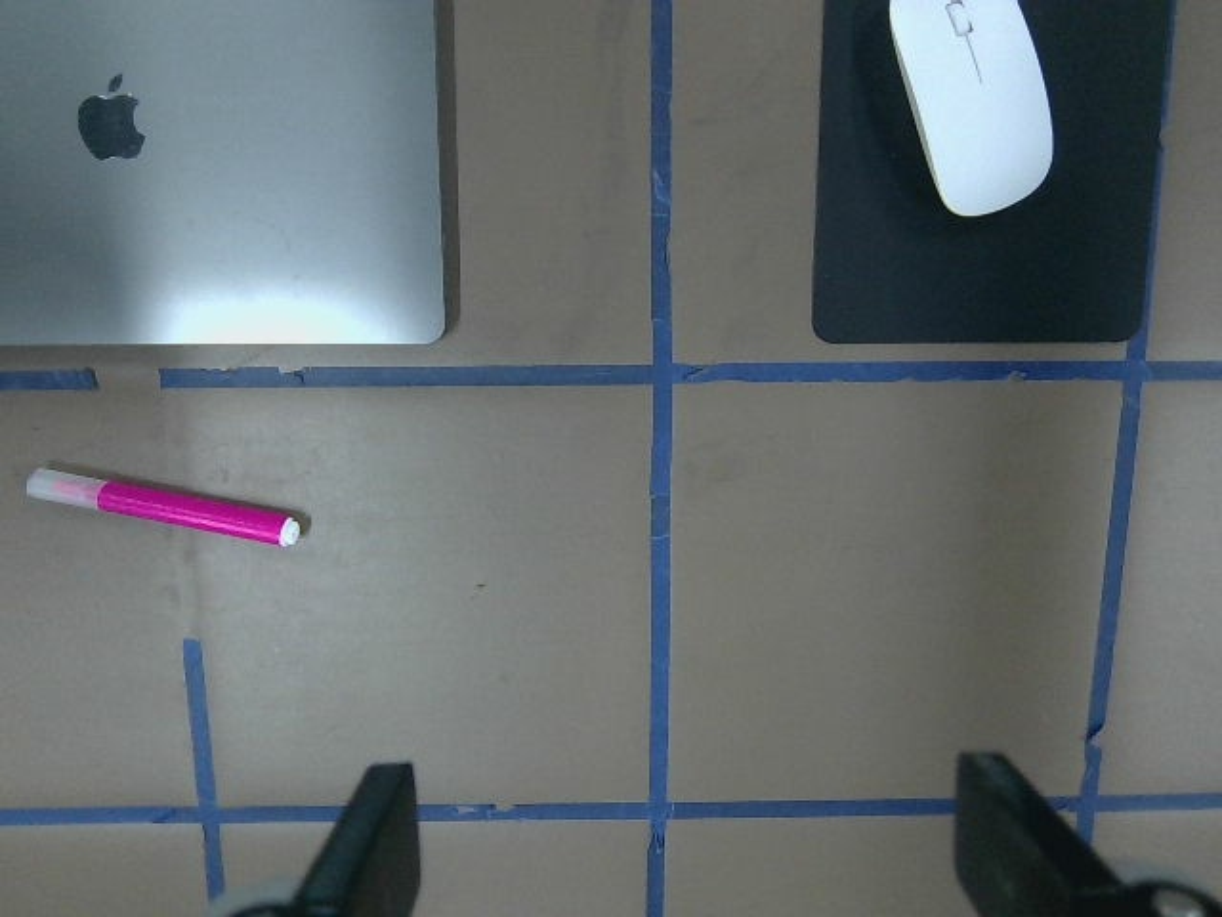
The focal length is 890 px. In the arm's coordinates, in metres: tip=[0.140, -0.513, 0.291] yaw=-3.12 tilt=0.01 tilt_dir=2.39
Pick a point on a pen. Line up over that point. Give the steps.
Pen: pixel (165, 509)
Spot straight below the gripper: (634, 502)
Offset right in the image ≈ -0.234 m
Offset up in the image ≈ 0.004 m
Image right, in the arm's axes = (cos(yaw), sin(yaw)) = (cos(-3.12), sin(-3.12)) = (-1.000, -0.022)
Image up, in the arm's axes = (-sin(yaw), cos(yaw)) = (0.022, -1.000)
Move = offset right · image right + offset up · image up = -0.234 · (-1.000, -0.022) + 0.004 · (0.022, -1.000) = (0.234, 0.001) m
Goal = tip + move = (0.140, -0.513) + (0.234, 0.001) = (0.374, -0.512) m
Distance to move = √(0.234² + 0.001²) = 0.234 m
Lined up already (within 0.02 m)? 0.234 ≥ 0.02, so no
